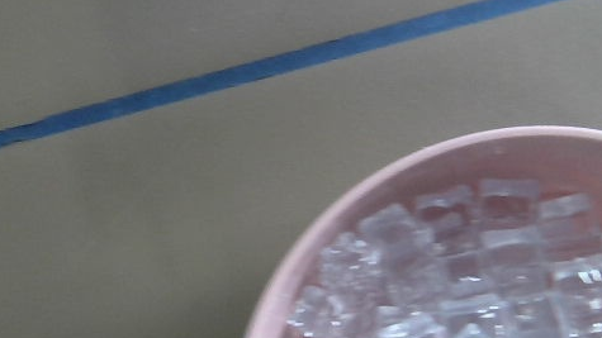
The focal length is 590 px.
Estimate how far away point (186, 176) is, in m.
0.305
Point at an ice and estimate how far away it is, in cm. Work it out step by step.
Location: (507, 199)
Opposite edges: (480, 203), (535, 203)
Span in pixels = 535 - 480 = 55 px
Actual span ≈ 2.2 cm
Distance from the camera = focal length * actual span / span in pixels = 590 * 2.2 / 55 = 23.6 cm
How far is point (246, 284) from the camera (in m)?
0.302
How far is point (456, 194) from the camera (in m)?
0.248
